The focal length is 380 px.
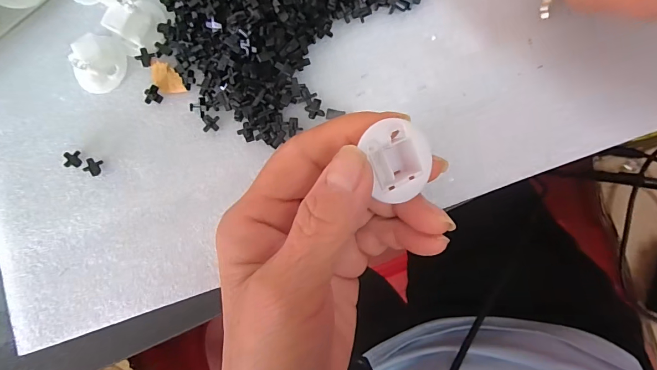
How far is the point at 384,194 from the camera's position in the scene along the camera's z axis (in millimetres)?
148

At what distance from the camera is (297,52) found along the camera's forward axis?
19.9cm

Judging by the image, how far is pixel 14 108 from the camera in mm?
223

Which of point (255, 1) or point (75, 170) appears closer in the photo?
point (255, 1)

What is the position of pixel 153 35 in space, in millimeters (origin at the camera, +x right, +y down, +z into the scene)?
(-98, -84, 211)

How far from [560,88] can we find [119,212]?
0.24 metres

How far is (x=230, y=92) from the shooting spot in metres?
0.20

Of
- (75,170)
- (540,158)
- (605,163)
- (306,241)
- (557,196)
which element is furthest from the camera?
(557,196)

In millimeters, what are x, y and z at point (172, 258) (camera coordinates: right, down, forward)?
(-85, 40, 206)

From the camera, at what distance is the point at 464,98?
0.19m

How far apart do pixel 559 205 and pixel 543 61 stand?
0.37 meters

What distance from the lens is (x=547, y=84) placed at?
0.19 m

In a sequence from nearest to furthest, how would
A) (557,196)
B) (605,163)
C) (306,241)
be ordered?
(306,241), (605,163), (557,196)

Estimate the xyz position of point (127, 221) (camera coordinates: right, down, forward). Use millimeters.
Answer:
(-113, 21, 212)

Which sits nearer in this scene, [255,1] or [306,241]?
[306,241]

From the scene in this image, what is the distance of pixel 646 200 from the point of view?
433 millimetres

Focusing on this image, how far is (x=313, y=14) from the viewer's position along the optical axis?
0.647ft

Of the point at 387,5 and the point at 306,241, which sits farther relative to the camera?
the point at 387,5

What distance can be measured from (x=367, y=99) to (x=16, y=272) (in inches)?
8.85

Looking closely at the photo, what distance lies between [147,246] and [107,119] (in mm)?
76

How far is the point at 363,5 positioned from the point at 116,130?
15.4 centimetres

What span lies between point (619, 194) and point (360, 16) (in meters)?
0.41

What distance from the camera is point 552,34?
0.19 metres
